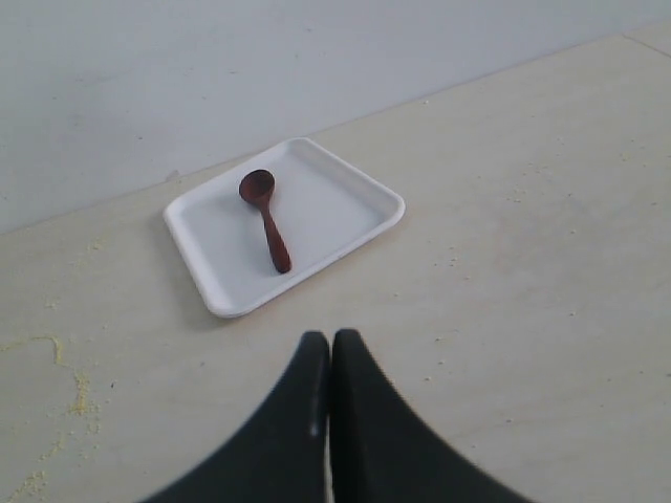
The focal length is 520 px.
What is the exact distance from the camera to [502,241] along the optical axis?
407 millimetres

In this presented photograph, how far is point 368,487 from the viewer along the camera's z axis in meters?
0.062

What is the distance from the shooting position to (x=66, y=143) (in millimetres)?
658

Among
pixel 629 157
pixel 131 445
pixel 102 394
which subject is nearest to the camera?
pixel 131 445

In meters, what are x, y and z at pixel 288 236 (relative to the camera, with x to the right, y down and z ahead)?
(-0.043, 0.006, 0.502)

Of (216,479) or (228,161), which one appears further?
(228,161)

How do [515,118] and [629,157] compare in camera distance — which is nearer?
[629,157]

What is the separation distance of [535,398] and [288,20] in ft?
1.585

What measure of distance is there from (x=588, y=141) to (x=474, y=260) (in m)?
0.183

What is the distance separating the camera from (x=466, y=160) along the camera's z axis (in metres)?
0.517

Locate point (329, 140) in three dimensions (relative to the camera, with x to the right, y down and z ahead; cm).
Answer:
(-0.4, -11.2, 65.1)

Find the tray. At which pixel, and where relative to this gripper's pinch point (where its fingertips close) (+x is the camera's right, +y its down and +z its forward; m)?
(336, 204), offset (0.004, -0.057, 0.401)

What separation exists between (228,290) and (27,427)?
0.594ft

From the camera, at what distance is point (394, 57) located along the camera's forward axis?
0.636m

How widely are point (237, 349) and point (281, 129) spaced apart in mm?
355

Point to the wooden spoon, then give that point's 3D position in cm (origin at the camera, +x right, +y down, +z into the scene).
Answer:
(269, 230), at (-6.1, 0.0, 50.0)

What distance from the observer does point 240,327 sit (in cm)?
41.8

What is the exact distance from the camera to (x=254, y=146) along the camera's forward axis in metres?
0.684

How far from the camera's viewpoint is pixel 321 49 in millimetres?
622
